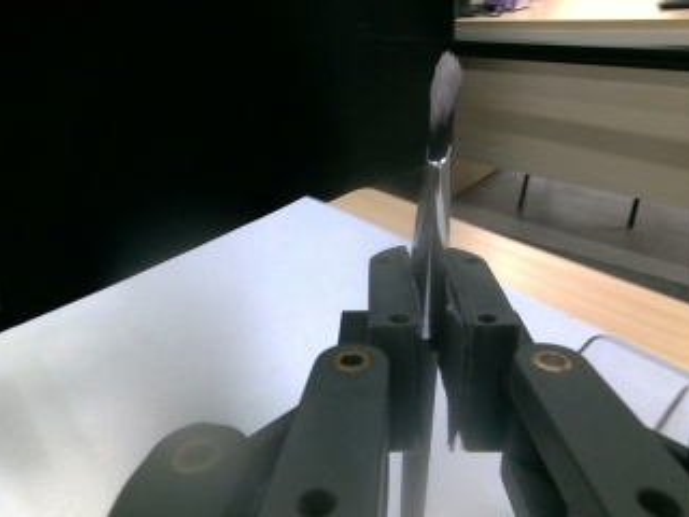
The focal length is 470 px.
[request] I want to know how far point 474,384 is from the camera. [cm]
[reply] 7.7 cm
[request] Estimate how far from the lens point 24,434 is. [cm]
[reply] 36.9 cm
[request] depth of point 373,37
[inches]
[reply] 46.7 in
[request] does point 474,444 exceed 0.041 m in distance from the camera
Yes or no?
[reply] Yes
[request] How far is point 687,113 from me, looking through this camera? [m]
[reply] 1.142 m
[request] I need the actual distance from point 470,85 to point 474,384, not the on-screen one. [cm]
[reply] 173.9 cm
